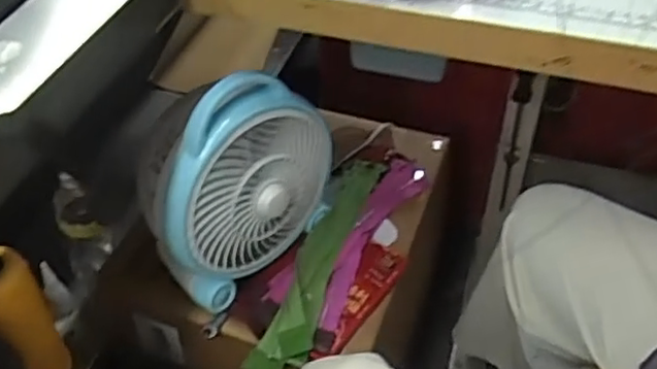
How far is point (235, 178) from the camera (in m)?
0.653
